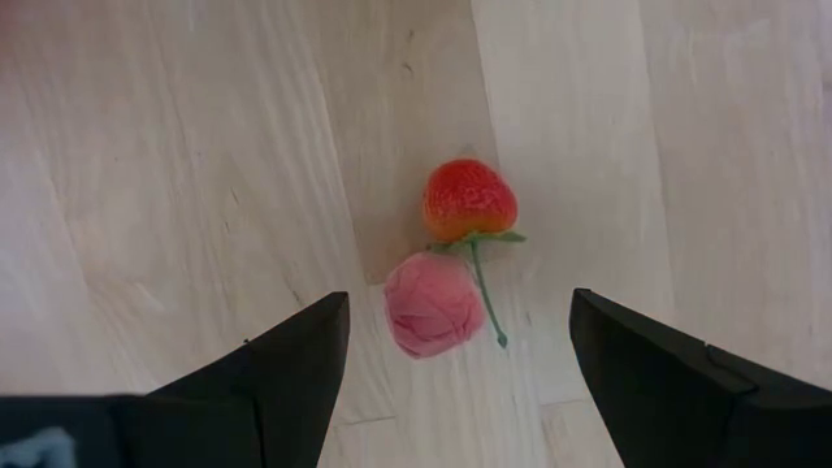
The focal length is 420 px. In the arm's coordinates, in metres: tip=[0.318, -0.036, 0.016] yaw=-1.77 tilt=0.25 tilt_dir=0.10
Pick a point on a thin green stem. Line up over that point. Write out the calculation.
Thin green stem: pixel (475, 247)
Going straight down, the gripper lands at: (458, 302)
Gap right in the image ≈ 0.004 m
Gap up in the image ≈ 0.013 m
Image right, in the arm's axes = (cos(yaw), sin(yaw)) = (cos(-1.77), sin(-1.77)) = (-0.198, -0.980)
Image up, in the arm's axes = (-sin(yaw), cos(yaw)) = (0.980, -0.198)
Move = gap right × image right + gap up × image up = 0.004 × (-0.198, -0.980) + 0.013 × (0.980, -0.198) = (0.012, -0.006) m
New position = tip + move = (0.318, -0.036) + (0.012, -0.006) = (0.330, -0.042) m
Distance to move = √(0.012² + (-0.006)²) = 0.013 m
Lined up to begin with (within 0.02 m)? 0.013 < 0.02, so yes
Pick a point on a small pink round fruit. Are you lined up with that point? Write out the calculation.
Small pink round fruit: pixel (432, 293)
Going straight down, the gripper lands at: (458, 302)
Gap right in the image ≈ -0.008 m
Gap up in the image ≈ 0.003 m
Image right, in the arm's axes = (cos(yaw), sin(yaw)) = (cos(-1.77), sin(-1.77)) = (-0.198, -0.980)
Image up, in the arm's axes = (-sin(yaw), cos(yaw)) = (0.980, -0.198)
Move = gap right × image right + gap up × image up = -0.008 × (-0.198, -0.980) + 0.003 × (0.980, -0.198) = (0.005, 0.007) m
New position = tip + move = (0.318, -0.036) + (0.005, 0.007) = (0.323, -0.029) m
Distance to move = √(0.005² + 0.007²) = 0.009 m
Lined up (within 0.02 m)? 0.009 < 0.02, so yes
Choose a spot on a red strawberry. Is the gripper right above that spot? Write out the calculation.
Red strawberry: pixel (469, 203)
Going straight down, the gripper lands at: (458, 302)
Gap right in the image ≈ 0.003 m
Gap up in the image ≈ 0.027 m
Image right, in the arm's axes = (cos(yaw), sin(yaw)) = (cos(-1.77), sin(-1.77)) = (-0.198, -0.980)
Image up, in the arm's axes = (-sin(yaw), cos(yaw)) = (0.980, -0.198)
Move = gap right × image right + gap up × image up = 0.003 × (-0.198, -0.980) + 0.027 × (0.980, -0.198) = (0.026, -0.008) m
New position = tip + move = (0.318, -0.036) + (0.026, -0.008) = (0.344, -0.044) m
Distance to move = √(0.026² + (-0.008)²) = 0.027 m
Lined up (within 0.02 m)? 0.027 ≥ 0.02, so no
